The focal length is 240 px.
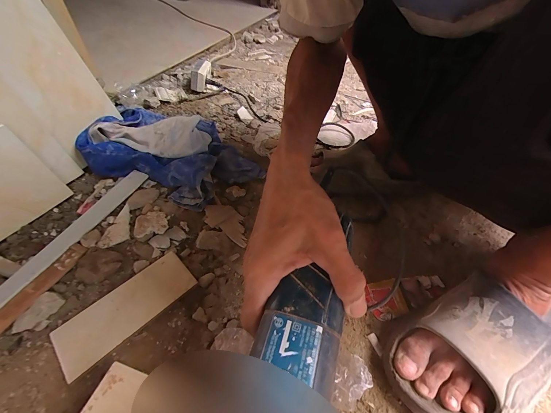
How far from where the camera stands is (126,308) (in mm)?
335

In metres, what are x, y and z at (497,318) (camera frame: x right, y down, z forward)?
(0.236, 0.119, 0.258)

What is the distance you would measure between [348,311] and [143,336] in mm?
289

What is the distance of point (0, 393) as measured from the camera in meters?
0.28

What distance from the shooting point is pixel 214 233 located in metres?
0.43

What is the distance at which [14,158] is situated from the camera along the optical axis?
0.43 meters

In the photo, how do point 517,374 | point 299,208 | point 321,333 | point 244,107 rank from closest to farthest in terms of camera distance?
point 321,333 < point 299,208 < point 517,374 < point 244,107

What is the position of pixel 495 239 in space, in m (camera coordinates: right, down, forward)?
(0.384, 0.058, 0.423)

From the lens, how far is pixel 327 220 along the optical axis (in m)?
0.19

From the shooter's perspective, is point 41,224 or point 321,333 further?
point 41,224

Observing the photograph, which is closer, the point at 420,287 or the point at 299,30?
the point at 299,30

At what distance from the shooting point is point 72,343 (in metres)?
0.31

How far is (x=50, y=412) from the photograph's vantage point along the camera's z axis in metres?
0.27

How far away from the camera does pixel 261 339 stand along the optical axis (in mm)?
172

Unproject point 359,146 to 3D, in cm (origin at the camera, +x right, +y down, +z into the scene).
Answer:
(16.9, -12.2, 48.9)

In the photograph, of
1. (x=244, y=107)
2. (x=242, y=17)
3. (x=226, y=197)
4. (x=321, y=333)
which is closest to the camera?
(x=321, y=333)

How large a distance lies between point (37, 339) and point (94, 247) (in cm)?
13.3

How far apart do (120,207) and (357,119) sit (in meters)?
0.65

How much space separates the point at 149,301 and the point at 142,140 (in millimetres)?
358

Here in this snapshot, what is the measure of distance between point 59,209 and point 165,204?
19.1 centimetres

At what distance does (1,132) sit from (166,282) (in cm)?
39.1

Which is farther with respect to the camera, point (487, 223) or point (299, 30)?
point (487, 223)

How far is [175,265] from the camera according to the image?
37.7 cm
